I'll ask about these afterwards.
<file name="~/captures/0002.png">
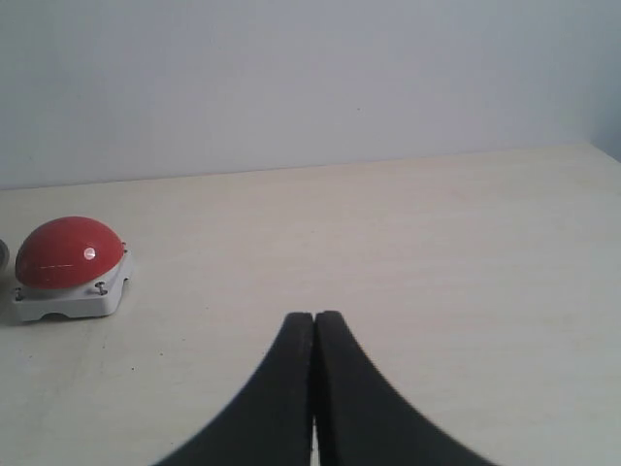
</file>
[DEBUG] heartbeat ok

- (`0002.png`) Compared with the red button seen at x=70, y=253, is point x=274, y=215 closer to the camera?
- Nope
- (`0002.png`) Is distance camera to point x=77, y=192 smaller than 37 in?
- Yep
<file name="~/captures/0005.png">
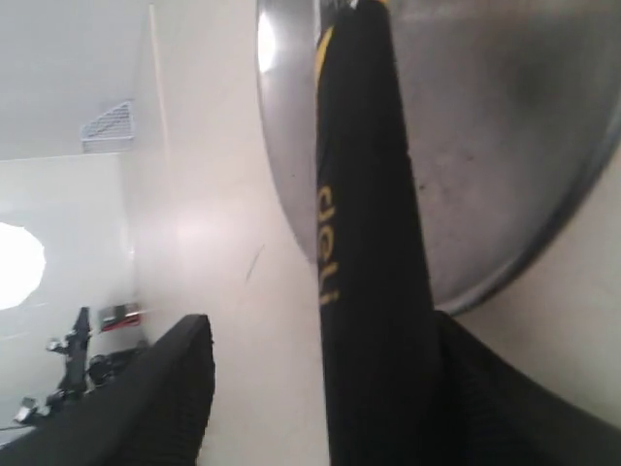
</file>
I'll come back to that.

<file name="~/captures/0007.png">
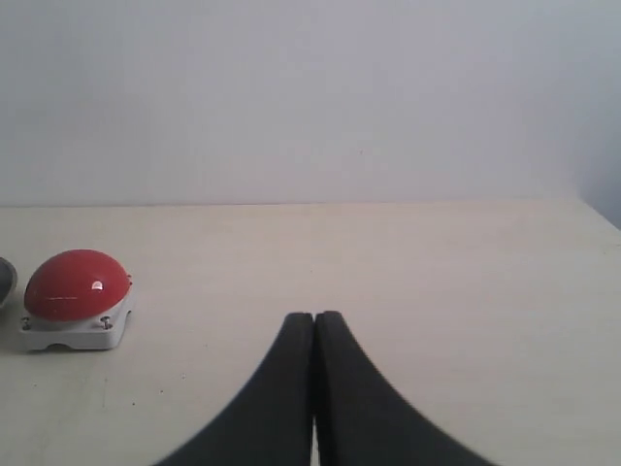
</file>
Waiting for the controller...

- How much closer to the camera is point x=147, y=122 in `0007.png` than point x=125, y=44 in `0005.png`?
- 7.2 in
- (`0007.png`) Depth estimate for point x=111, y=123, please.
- 25.3 in
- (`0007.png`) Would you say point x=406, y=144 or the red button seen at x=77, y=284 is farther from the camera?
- Point x=406, y=144
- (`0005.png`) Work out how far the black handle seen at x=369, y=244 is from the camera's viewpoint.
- 3.5 in
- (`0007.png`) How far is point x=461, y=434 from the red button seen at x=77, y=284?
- 13.7 in
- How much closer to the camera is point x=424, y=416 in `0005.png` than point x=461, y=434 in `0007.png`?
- 11.3 in
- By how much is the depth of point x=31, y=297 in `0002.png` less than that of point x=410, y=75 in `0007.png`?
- 7.9 in
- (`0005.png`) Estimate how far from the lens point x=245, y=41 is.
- 13.3 in
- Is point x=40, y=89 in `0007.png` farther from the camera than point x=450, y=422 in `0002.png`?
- Yep
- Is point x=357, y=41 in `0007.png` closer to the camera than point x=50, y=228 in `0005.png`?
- Yep
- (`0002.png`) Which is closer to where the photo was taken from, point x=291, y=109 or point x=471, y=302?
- Point x=471, y=302
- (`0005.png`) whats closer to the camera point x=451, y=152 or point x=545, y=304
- Point x=545, y=304
